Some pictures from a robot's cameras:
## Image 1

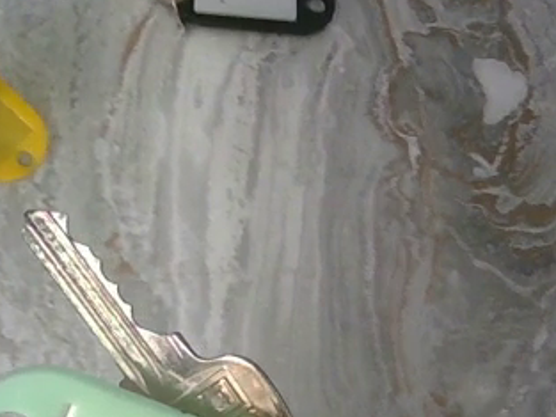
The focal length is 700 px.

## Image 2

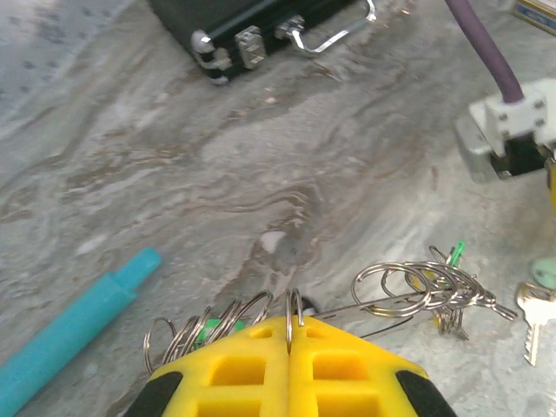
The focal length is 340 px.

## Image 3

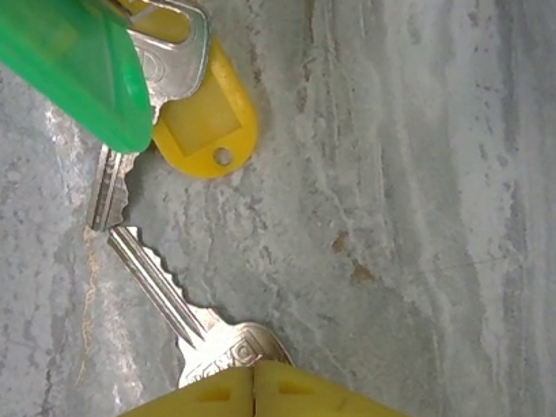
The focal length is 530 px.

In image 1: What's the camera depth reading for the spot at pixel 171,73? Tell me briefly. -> 7.7 inches.
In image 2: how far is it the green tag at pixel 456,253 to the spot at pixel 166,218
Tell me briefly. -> That's roughly 9.9 inches.
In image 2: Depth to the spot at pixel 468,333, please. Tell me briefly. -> It's about 9.1 inches away.
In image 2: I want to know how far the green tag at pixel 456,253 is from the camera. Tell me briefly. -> 10.0 inches.
